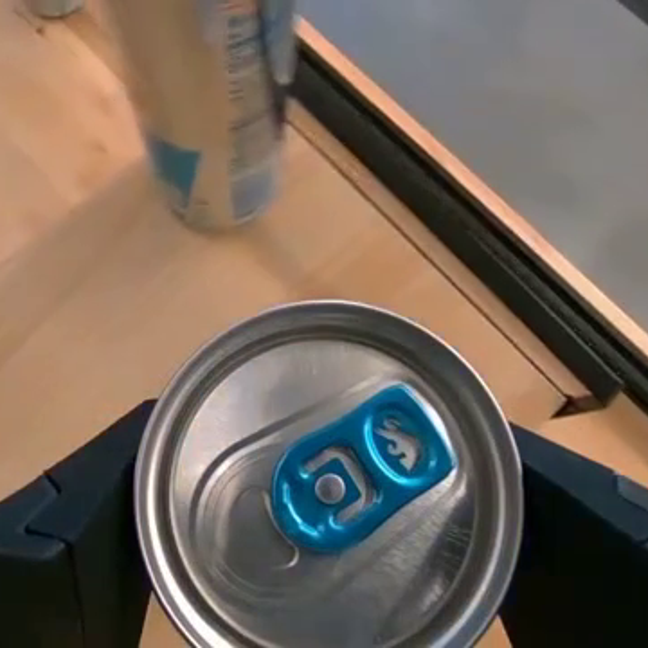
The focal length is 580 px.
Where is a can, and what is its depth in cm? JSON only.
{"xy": [326, 477], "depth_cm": 7.6}
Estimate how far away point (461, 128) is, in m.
1.402
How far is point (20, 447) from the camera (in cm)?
22.5
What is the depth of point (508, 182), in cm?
136.7
